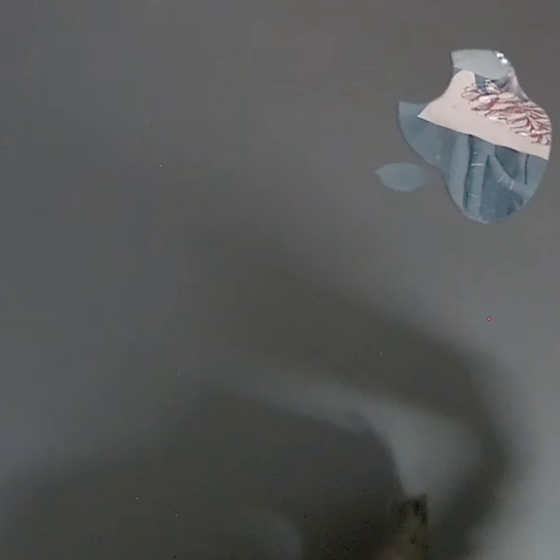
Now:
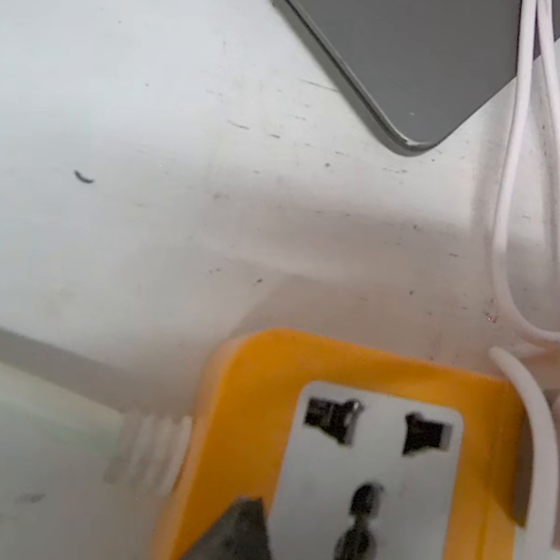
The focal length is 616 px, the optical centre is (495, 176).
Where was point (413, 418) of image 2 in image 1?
out of view
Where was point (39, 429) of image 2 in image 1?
out of view
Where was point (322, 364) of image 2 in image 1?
out of view
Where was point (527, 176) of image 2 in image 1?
out of view
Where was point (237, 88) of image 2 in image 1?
out of view
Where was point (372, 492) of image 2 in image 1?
out of view
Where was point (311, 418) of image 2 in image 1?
out of view
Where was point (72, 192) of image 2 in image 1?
out of view
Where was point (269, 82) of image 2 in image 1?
out of view
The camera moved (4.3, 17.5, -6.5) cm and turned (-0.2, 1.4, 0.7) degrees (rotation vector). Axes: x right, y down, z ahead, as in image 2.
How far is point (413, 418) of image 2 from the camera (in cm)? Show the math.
Match in image 1: out of view, so can't triangulate
Estimated depth ≈ 11.9 cm
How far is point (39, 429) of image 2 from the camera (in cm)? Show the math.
Match in image 1: out of view, so can't triangulate
Estimated depth ≈ 11.4 cm
